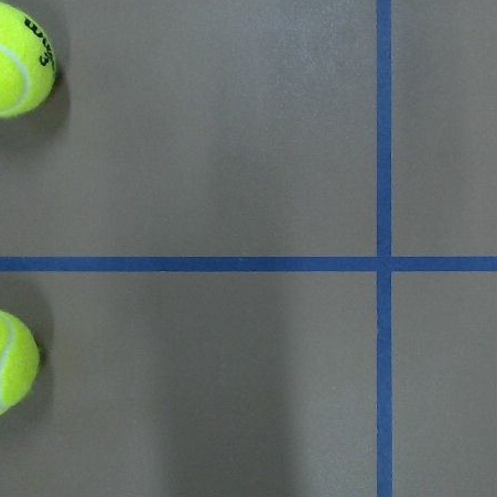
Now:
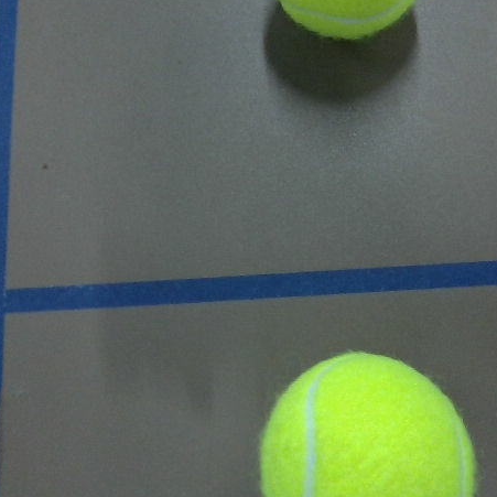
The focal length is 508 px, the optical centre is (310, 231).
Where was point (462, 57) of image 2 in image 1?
[96, 125]
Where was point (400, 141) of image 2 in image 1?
[52, 178]
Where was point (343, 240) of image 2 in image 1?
[12, 239]
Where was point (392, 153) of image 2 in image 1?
[47, 185]
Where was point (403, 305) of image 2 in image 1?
[44, 281]
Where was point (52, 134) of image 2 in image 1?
out of view
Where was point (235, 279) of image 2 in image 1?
out of view
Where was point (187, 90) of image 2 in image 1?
out of view
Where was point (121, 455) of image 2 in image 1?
out of view
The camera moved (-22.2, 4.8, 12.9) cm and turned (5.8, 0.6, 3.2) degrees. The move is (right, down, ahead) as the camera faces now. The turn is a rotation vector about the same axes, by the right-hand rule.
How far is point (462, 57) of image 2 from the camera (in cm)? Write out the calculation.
Same point in image 1: (96, 125)
Lens distortion: small
Without the rotation = (96, 125) rotated by (-5.8, -0.6, -3.2) degrees = (89, 189)
Shift in x = 89 - 462 = -373 px
Pixels from centre = 89 - 310 = -221 px
Depth = (focal length * move right - pixels from centre * move ahead) / shift = (508 * (-22.2) - (-221) * 12.9) / (-373) = (-11277.6 - (-2850.9)) / (-373) = -8426.7 / (-373) = 22.6 cm
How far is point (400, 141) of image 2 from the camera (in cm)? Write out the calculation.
Same point in image 1: (52, 178)
Lens distortion: small
Without the rotation = (52, 178) rotated by (-5.8, -0.6, -3.2) degrees = (45, 244)
Shift in x = 45 - 400 = -355 px
Pixels from centre = 45 - 310 = -265 px
Depth = (focal length * move right - pixels from centre * move ahead) / shift = (508 * (-22.2) - (-265) * 12.9) / (-355) = (-11277.6 - (-3418.5)) / (-355) = -7859.1 / (-355) = 22.1 cm
